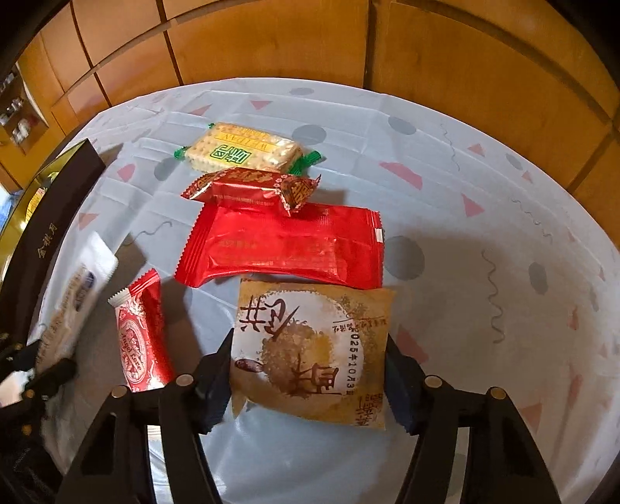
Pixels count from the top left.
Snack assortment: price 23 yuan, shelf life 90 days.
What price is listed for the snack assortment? The snack assortment is listed at 23 yuan.
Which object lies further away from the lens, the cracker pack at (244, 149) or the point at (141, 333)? the cracker pack
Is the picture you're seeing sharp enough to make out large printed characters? Yes, the large characters are readable.
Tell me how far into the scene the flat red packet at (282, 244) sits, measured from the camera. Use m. 0.126 m
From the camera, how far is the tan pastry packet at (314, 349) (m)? 0.099 m
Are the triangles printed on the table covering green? No, they're pinkish-red.
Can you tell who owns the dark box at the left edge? No, I can't tell from the image.
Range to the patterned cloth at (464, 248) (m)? 0.142 m
